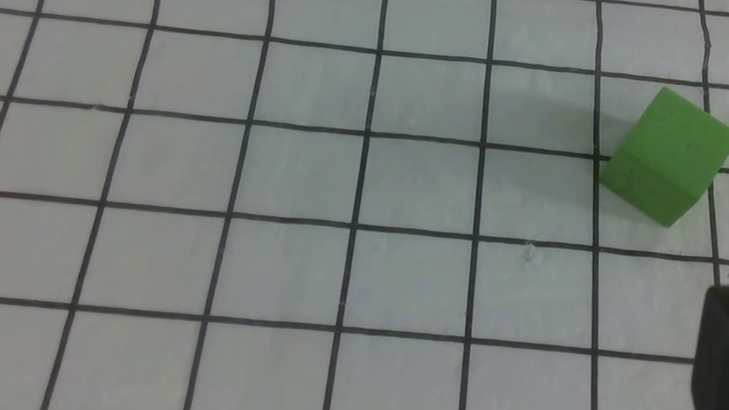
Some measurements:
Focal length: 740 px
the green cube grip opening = 35mm
